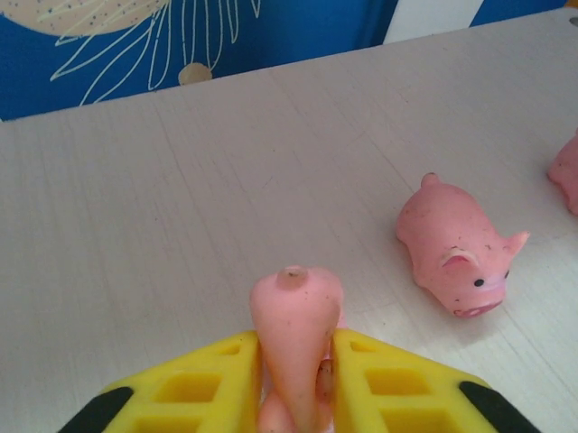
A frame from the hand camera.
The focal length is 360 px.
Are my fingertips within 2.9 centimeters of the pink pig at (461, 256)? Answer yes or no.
no
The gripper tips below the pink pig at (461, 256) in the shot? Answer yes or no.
yes
